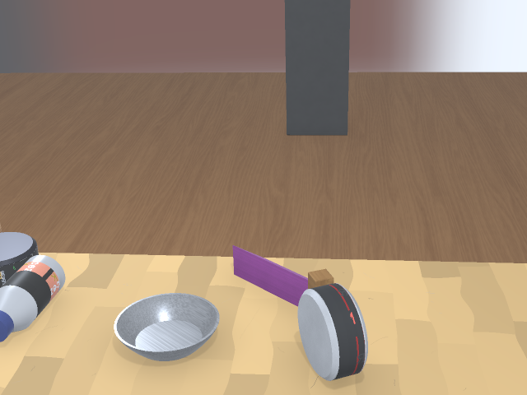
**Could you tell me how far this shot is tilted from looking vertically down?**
approx. 66°

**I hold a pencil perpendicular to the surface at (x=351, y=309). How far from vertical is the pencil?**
approx. 32°

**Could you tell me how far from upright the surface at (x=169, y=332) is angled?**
approx. 90°

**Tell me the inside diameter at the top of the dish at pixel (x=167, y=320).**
approx. 0.100 m

